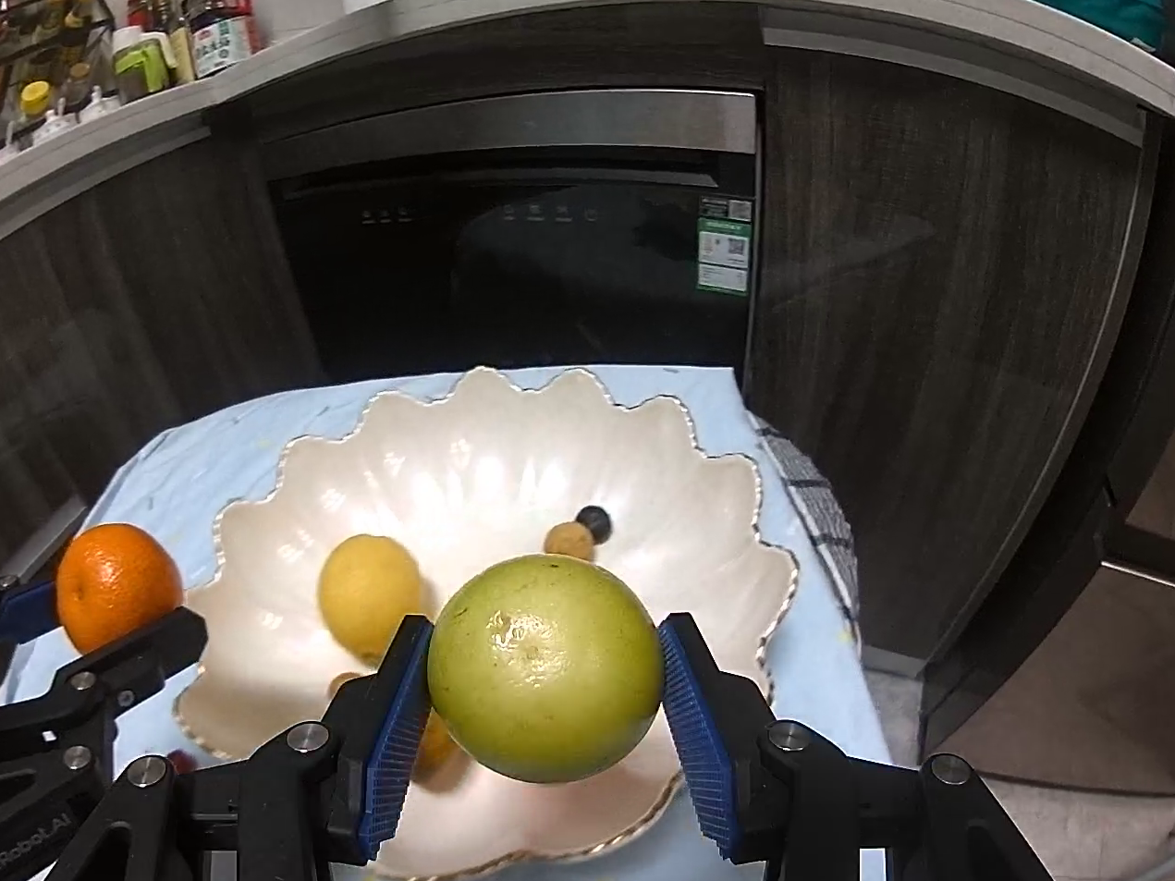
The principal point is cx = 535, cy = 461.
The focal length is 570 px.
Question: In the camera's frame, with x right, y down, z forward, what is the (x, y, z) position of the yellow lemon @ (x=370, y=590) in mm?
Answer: [-80, 51, 246]

